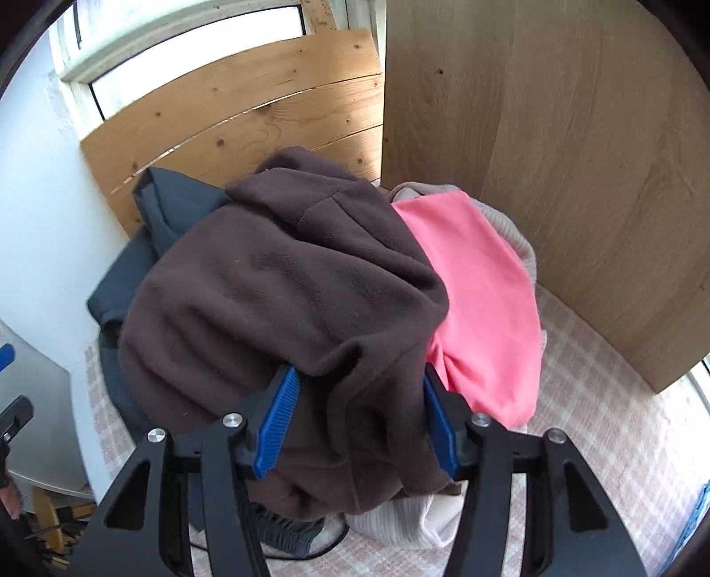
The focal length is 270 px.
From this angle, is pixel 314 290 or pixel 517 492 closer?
pixel 314 290

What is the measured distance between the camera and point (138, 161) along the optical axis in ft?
0.745

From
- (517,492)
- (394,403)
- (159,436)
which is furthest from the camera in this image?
(517,492)

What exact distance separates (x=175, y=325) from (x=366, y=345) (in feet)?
0.279

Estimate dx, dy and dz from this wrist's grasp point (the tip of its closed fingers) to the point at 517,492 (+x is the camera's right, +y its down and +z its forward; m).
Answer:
(0.147, 0.142, 0.037)

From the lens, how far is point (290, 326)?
10.2 centimetres

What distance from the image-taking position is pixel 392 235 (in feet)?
0.391

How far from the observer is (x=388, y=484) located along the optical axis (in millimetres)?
106

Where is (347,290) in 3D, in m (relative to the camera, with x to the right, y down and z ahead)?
(-0.003, -0.002, 0.105)

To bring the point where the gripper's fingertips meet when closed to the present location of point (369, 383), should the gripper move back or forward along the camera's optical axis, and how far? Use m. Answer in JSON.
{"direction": "back", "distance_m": 0.040}

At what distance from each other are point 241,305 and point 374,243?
0.062m

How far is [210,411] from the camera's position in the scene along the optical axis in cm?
10.0

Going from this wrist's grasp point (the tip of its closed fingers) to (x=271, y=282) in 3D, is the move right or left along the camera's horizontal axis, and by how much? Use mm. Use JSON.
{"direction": "left", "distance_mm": 36}

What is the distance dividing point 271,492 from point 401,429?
0.071 m

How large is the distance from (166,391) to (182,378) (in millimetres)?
13

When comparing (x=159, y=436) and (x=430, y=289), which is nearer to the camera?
(x=159, y=436)

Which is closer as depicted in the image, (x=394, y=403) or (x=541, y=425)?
(x=394, y=403)

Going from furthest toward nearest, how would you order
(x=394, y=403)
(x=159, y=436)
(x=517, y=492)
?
(x=517, y=492) → (x=394, y=403) → (x=159, y=436)

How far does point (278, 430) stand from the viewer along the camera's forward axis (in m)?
0.076

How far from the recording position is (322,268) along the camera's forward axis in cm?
10.8

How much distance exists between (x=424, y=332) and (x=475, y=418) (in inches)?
1.47

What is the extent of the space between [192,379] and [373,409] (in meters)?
0.077

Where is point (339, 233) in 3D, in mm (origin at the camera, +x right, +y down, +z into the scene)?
(-7, -28, 117)

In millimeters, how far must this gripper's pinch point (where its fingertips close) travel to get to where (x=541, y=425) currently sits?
210

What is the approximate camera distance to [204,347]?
102mm

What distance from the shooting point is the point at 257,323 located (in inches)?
4.01

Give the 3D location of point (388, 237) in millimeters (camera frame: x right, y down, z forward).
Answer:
(15, -27, 119)
